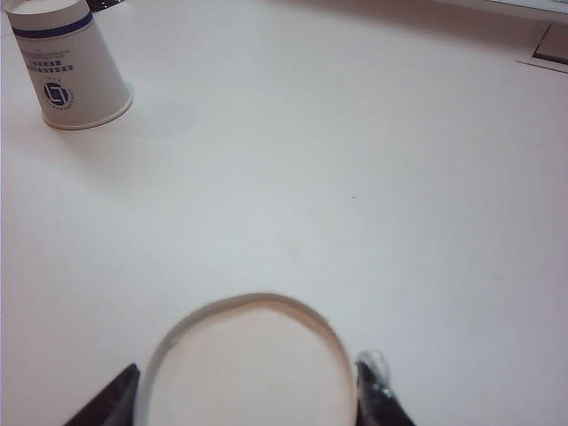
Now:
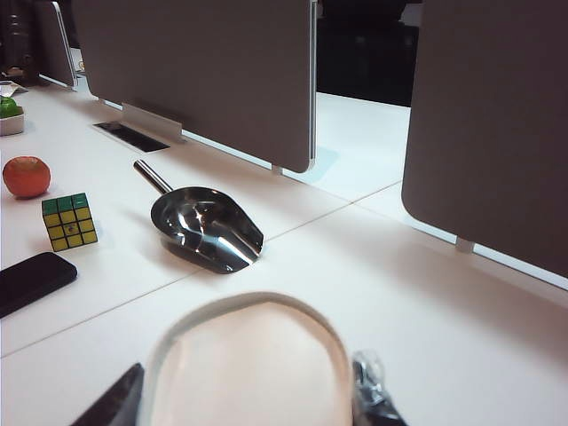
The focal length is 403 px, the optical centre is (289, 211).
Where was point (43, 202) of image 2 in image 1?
out of view
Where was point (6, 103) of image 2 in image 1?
out of view
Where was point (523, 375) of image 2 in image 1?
[356, 31]
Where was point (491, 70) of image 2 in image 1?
out of view
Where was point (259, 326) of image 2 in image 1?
moved
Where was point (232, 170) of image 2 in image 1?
out of view
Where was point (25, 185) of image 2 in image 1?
out of view
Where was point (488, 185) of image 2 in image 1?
out of view
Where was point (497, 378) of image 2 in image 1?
[336, 35]
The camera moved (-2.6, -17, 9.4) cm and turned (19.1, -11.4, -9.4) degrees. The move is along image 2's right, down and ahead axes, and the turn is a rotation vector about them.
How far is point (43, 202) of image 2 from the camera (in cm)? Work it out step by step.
Same point in image 1: out of view, so can't triangulate
Depth by eye: about 56.6 cm
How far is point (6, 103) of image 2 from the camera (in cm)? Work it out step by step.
Same point in image 1: out of view, so can't triangulate
Depth by eye: about 110.0 cm
